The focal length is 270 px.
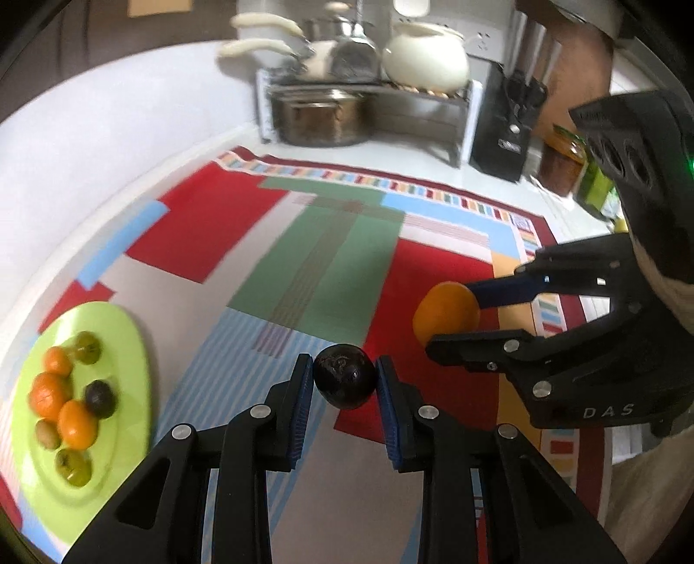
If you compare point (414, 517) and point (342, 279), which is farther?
point (342, 279)

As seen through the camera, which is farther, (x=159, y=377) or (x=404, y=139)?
(x=404, y=139)

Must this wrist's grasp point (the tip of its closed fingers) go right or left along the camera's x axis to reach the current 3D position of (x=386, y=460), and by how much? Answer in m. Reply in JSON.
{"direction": "right", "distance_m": 0.024}

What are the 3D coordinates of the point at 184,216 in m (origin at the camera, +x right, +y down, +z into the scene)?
(-0.199, -0.097, 0.280)

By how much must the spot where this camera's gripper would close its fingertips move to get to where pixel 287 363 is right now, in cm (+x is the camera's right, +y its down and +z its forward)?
(-3.6, 1.0, 3.4)

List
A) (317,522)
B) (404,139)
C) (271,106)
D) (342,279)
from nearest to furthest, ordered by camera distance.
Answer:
(317,522) < (342,279) < (271,106) < (404,139)

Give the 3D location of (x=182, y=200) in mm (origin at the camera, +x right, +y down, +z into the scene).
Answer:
(-221, -128, 300)

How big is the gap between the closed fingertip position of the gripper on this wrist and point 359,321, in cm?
6.1

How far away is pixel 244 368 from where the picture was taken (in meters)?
0.16

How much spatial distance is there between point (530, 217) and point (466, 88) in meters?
0.25

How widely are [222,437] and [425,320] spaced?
0.11 meters

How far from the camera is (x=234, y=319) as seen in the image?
0.611ft

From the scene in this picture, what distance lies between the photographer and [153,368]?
0.15 metres

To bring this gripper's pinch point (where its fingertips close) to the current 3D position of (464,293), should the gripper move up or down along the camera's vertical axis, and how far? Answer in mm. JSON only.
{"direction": "up", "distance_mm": 35}

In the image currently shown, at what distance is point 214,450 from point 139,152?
0.38 m

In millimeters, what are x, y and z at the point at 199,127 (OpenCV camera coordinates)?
(-237, -274, 326)

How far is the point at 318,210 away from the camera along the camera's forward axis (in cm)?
28.7

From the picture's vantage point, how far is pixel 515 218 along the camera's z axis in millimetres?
301

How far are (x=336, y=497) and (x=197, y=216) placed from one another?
1.039 ft

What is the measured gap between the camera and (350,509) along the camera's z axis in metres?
0.11

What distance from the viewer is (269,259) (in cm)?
23.0

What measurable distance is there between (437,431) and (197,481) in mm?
70

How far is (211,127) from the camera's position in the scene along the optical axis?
352 millimetres

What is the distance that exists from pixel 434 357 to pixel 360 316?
0.07 m

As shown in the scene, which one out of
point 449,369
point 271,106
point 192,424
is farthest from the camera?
point 271,106

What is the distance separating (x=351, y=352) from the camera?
0.367ft

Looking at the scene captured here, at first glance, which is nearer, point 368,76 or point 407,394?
point 407,394
